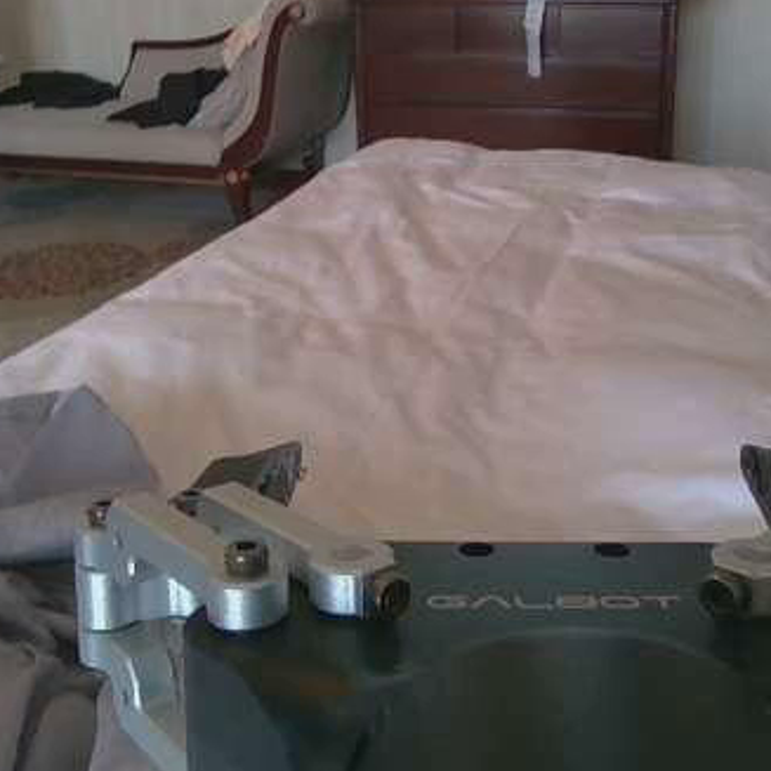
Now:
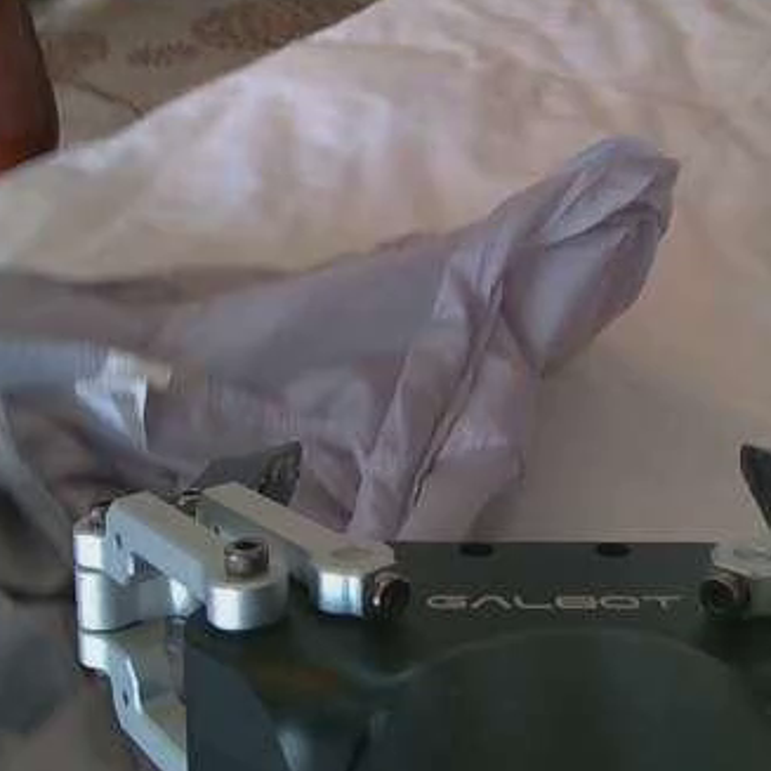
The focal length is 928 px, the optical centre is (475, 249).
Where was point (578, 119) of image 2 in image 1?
[328, 347]
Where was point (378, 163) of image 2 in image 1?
[187, 390]
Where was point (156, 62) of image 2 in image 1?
out of view
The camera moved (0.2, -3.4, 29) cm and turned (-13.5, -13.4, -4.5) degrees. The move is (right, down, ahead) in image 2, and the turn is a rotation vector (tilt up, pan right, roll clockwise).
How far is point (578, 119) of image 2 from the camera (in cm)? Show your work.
In image 1: (328, 347)
Lens distortion: small
With the camera's turn undone = (328, 347) rotated by (13.5, 13.4, 4.5) degrees = (548, 123)
Disparity in x = 548 - 578 = -30 px
Pixels from centre = 548 - 475 = 73 px
Depth = (focal length × move right - pixels from centre × move ahead) / disparity = (928 × 0.2 - 73 × 29) / (-30) = (185.6 - 2117) / (-30) = -1931.4 / (-30) = 64.4 cm
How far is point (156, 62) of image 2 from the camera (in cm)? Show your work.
In image 1: out of view, so can't triangulate
Depth by eye ≈ 267.1 cm
